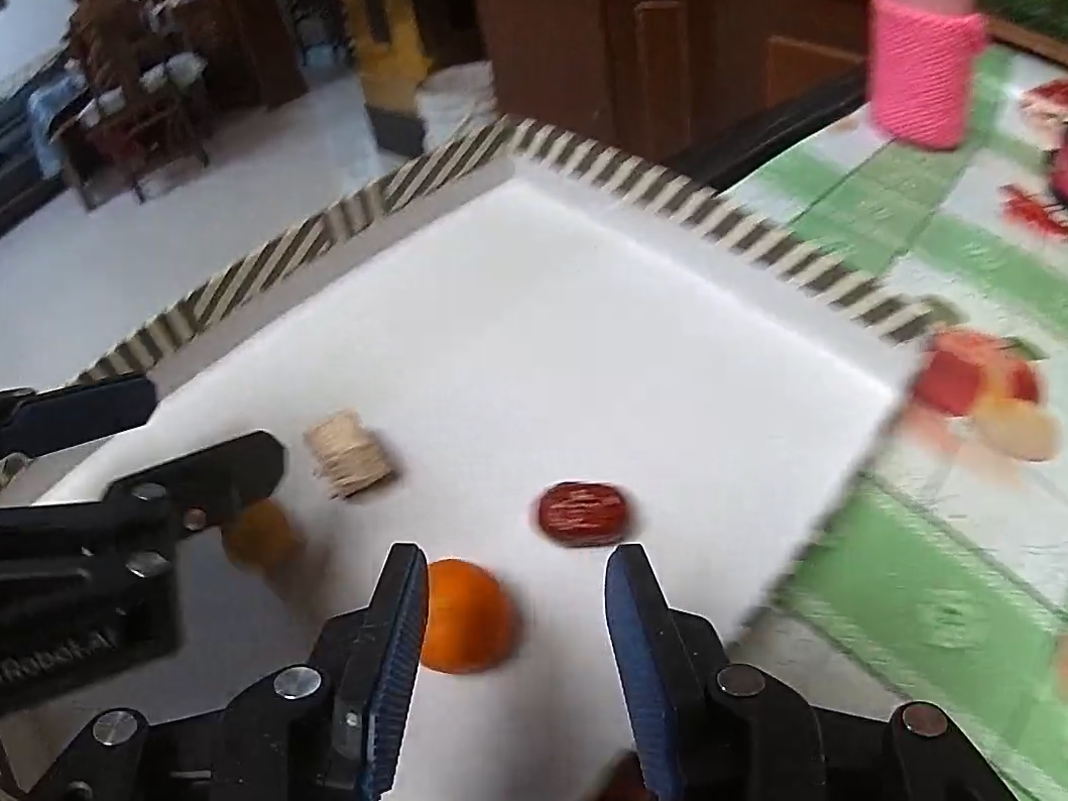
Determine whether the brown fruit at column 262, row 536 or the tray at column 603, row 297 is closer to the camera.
Between the brown fruit at column 262, row 536 and the tray at column 603, row 297, the one more in the foreground is the brown fruit.
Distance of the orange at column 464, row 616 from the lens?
As far as I can tell, the orange at column 464, row 616 is 150 mm from the camera.
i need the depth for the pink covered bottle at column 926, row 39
The distance from the camera to the pink covered bottle at column 926, row 39 is 279 mm.
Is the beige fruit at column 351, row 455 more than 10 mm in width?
yes
